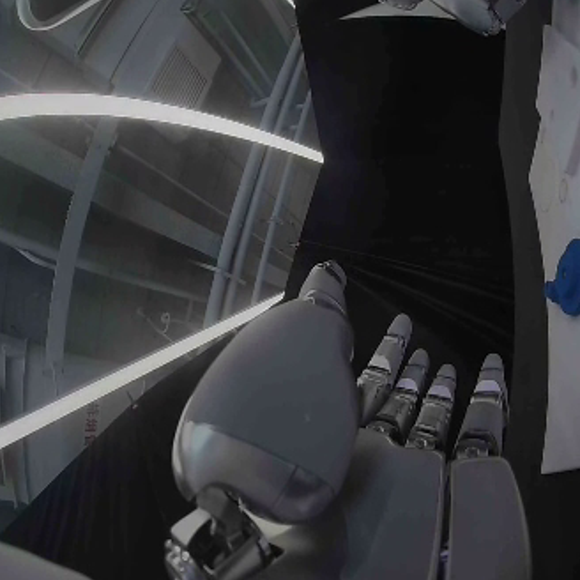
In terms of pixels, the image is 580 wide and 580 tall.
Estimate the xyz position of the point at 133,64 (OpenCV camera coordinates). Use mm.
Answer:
(-1595, -1730, 1679)

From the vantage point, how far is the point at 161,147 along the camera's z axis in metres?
2.04

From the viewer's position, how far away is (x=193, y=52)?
2050 mm

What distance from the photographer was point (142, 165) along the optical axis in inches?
77.20

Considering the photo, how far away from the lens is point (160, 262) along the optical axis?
2.33 meters

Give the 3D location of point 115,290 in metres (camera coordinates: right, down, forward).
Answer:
(-1.796, 0.016, 2.120)

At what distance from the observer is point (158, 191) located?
7.002 ft

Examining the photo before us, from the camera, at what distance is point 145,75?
1.81m

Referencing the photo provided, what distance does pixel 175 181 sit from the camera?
2.23m

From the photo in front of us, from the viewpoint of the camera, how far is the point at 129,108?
1.12 metres

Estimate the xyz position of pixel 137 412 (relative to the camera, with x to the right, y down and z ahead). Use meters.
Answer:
(-0.614, 0.387, 0.806)

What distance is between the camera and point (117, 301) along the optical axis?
2156 mm
